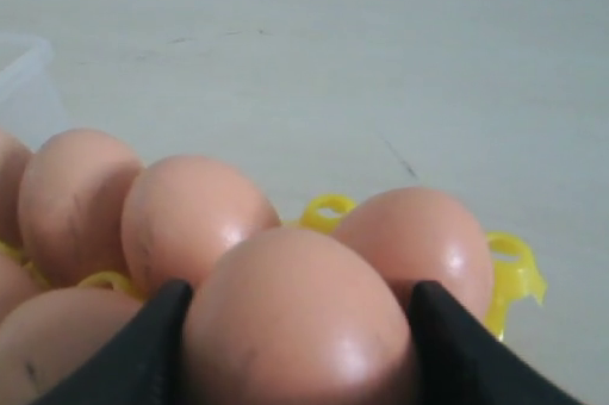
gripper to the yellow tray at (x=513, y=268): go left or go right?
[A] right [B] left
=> A
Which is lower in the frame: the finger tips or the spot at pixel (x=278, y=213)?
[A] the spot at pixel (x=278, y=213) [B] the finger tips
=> B
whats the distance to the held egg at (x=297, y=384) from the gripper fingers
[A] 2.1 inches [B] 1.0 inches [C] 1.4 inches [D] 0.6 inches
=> C
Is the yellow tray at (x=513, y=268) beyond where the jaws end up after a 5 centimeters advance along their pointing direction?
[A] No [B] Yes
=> A
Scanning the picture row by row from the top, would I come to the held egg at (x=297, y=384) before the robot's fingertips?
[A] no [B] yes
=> A
